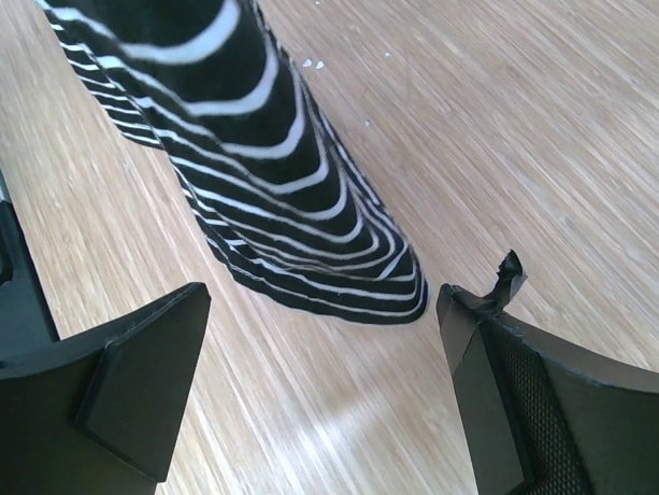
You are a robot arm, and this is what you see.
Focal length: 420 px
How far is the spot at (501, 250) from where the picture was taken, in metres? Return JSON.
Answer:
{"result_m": 0.256}
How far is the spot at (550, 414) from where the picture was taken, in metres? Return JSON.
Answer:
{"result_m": 0.076}
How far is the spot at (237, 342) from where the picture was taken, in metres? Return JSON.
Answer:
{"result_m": 0.270}
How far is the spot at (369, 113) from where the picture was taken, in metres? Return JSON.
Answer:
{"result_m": 0.301}
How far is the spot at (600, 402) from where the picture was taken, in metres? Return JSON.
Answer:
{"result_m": 0.063}
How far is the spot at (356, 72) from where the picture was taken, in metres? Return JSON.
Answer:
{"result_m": 0.313}
